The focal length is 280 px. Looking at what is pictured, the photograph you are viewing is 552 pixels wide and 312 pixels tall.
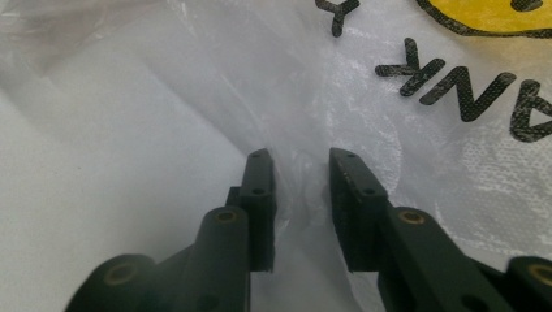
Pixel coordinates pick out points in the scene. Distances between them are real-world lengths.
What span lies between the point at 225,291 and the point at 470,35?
160 mm

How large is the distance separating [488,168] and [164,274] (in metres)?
0.11

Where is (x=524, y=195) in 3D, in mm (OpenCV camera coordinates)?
(84, 14, 95)

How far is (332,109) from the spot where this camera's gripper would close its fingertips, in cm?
3.9

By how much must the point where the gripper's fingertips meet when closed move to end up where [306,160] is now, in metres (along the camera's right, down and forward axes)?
(0.004, -0.004, 0.005)

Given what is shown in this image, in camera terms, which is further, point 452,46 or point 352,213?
point 452,46

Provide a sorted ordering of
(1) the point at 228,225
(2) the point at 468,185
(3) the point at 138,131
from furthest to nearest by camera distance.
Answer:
(3) the point at 138,131 > (2) the point at 468,185 > (1) the point at 228,225

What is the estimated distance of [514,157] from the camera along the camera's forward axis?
3.92 inches

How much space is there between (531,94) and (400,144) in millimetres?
55

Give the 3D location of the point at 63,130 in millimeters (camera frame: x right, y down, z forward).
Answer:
(-99, -12, 131)

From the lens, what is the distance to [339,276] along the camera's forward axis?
0.296ft

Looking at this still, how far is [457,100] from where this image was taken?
0.395 feet

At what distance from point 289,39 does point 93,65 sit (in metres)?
0.10

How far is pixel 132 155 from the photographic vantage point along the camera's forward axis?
0.13 metres

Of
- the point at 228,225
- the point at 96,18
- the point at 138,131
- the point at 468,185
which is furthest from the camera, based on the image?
the point at 96,18

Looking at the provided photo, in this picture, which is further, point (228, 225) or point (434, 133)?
point (434, 133)

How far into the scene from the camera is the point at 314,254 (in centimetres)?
9.4

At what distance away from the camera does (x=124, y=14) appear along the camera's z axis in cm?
15.8

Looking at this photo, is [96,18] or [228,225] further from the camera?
[96,18]

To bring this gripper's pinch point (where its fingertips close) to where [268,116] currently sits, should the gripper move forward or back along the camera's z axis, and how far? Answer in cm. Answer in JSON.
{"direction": "forward", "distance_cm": 2.2}

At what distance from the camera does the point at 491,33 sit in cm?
13.5

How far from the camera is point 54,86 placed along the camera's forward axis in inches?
5.55

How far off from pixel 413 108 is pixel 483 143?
30 millimetres

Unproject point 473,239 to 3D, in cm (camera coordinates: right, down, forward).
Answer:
(6.7, 2.9, 9.5)

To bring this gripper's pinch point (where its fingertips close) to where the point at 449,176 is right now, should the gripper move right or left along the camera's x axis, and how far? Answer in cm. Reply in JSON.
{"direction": "right", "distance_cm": 5.6}

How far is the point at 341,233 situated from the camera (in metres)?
0.09

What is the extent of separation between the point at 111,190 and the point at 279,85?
0.09m
